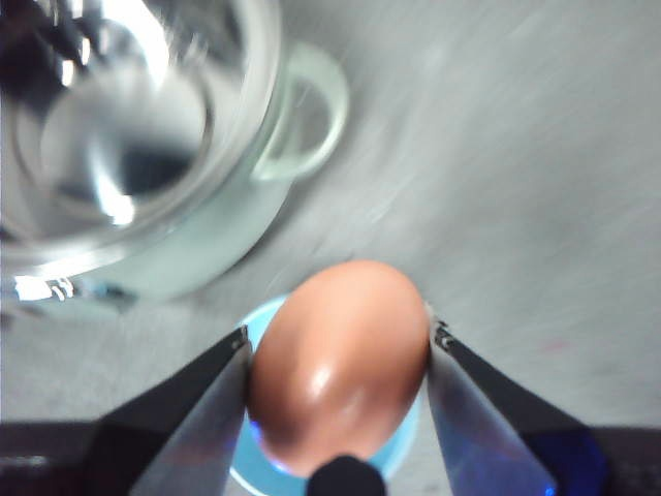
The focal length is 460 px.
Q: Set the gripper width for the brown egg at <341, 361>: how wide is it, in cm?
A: Approximately 4.0 centimeters.
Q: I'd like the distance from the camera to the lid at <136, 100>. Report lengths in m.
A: Approximately 0.322 meters.
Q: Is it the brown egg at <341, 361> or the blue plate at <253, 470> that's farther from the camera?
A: The blue plate.
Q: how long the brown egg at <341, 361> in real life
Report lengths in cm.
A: Approximately 5.7 centimeters.
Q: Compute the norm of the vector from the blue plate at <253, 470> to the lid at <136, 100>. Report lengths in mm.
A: Approximately 252 millimeters.
